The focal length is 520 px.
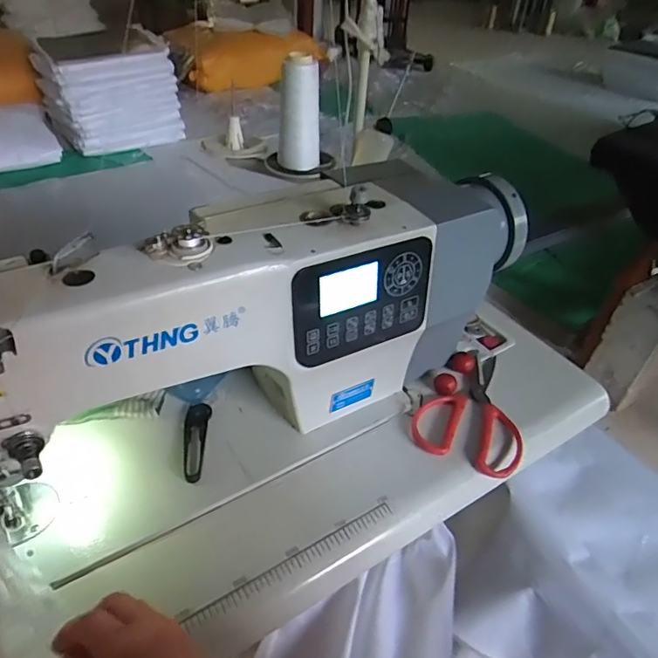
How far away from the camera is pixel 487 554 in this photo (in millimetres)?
816

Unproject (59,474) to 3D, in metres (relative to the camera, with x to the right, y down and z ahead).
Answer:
(-0.265, 0.143, 0.510)

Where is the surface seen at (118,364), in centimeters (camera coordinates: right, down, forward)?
(-15.8, 2.7, 39.0)

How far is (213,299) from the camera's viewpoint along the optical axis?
0.405 metres

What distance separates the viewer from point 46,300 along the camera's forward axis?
1.168 ft

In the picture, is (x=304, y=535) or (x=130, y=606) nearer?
(x=130, y=606)

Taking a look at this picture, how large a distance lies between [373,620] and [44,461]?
0.381m

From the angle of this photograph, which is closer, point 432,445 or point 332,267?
point 332,267

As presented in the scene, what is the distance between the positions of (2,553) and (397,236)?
1.285ft

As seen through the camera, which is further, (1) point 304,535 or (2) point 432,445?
(2) point 432,445

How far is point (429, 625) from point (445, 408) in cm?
23.3

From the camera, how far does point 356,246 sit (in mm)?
453

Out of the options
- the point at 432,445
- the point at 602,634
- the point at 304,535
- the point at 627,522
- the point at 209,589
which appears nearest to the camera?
the point at 209,589

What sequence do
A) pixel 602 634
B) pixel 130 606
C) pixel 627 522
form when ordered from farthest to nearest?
1. pixel 627 522
2. pixel 602 634
3. pixel 130 606

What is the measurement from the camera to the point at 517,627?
776 mm

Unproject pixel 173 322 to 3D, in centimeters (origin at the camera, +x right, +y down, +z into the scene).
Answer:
(-12.0, -0.5, 39.9)

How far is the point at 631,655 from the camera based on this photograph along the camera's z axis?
0.644 meters

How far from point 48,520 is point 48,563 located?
0.043 meters

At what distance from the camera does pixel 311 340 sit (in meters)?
0.471

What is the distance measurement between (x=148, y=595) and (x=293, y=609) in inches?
4.80

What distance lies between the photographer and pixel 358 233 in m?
0.465

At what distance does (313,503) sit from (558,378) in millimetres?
378

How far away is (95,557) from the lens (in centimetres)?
45.6
